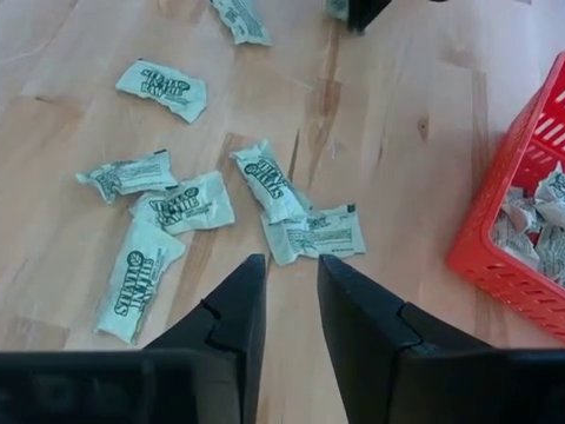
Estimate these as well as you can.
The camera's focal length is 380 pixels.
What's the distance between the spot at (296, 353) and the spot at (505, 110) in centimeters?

23.2

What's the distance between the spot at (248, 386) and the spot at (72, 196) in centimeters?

18.0

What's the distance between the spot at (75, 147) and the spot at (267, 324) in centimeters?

15.0

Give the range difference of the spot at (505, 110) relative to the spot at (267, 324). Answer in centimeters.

8.7

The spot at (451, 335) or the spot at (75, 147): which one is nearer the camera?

spot at (451, 335)

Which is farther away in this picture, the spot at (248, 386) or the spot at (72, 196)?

spot at (72, 196)

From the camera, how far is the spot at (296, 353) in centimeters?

19.6

